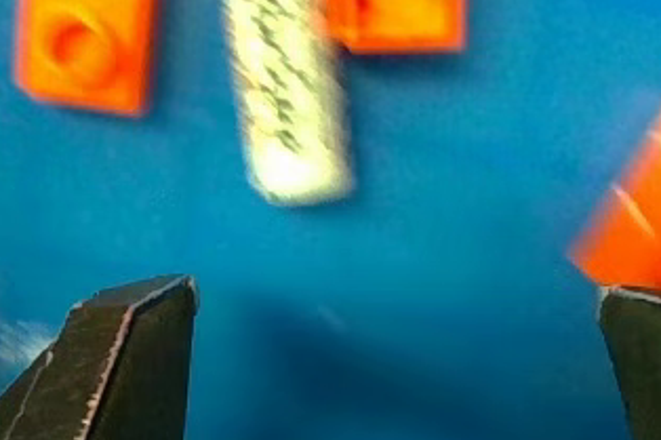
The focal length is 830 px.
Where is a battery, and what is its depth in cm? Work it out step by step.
Location: (276, 7)
Edges: (224, 16), (322, 5)
Size in pixels = sqrt((322 - 224)**2 + (16 - 5)**2) = 99 px
Real size ~ 1.3 cm
Depth = focal length * real size / size in pixels = 830 * 1.3 / 99 = 10.9 cm
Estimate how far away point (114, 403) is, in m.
0.073
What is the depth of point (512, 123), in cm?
12.8
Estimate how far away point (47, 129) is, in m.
0.123
